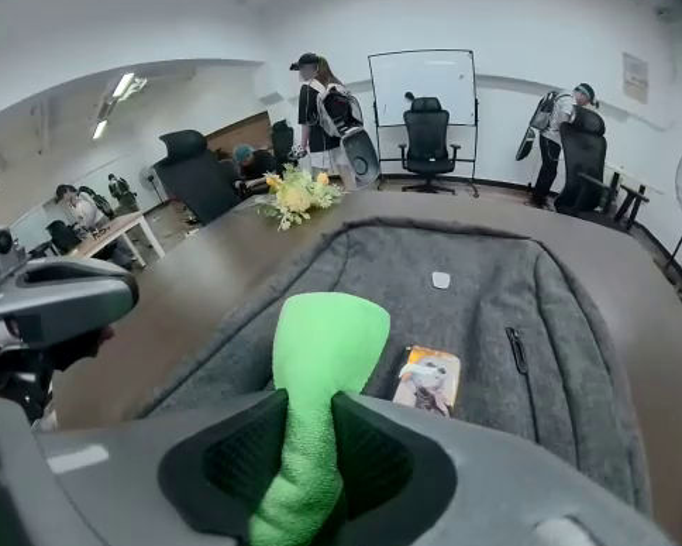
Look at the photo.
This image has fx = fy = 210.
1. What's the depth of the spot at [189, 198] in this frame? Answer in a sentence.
The spot at [189, 198] appears at a camera distance of 94.0 cm.
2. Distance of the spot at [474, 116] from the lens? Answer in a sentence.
Looking through the camera, the spot at [474, 116] is about 196.4 cm away.
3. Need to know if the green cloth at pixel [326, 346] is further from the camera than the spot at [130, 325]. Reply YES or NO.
NO.
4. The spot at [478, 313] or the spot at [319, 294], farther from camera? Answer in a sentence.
Of the two, the spot at [478, 313] and the spot at [319, 294], the farther is the spot at [478, 313].
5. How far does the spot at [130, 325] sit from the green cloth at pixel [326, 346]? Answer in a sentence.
Between the green cloth at pixel [326, 346] and the spot at [130, 325], the distance is 37.0 cm.
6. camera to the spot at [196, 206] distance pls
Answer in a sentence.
By my estimate, the spot at [196, 206] is 97.5 cm from the camera.
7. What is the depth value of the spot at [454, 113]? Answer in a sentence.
From the lens, the spot at [454, 113] is about 201.9 cm away.
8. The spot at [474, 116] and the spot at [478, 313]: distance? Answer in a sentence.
The spot at [474, 116] and the spot at [478, 313] sit about 290.4 cm from each other.
